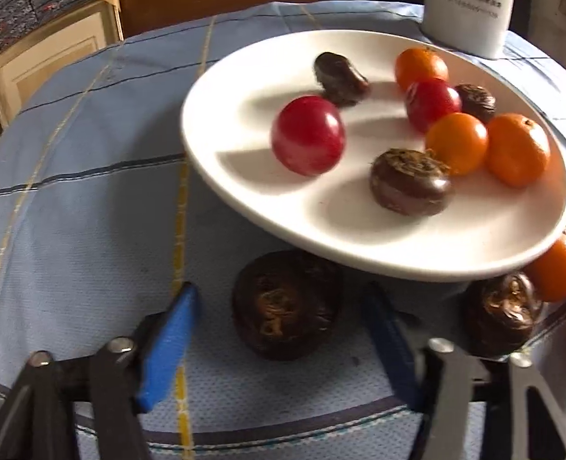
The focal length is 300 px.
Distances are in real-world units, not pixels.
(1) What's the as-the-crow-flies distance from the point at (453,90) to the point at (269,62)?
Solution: approx. 14.6 cm
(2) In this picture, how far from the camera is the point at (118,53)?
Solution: approx. 34.9 cm
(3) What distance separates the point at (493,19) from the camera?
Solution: approx. 24.6 cm
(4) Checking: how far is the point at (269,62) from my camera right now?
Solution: approx. 21.5 cm
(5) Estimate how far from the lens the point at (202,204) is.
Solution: approx. 16.1 cm
